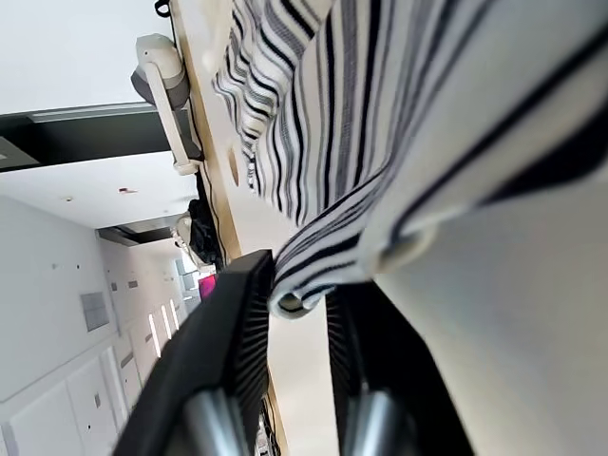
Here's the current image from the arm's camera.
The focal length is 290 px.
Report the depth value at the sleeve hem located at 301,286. Depth: 8.2 cm.
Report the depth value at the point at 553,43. Depth: 4.3 cm.
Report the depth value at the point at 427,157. Depth: 6.5 cm.
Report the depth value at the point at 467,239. Depth: 6.4 cm.
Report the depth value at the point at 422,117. Depth: 6.5 cm.
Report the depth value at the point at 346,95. Depth: 9.1 cm.
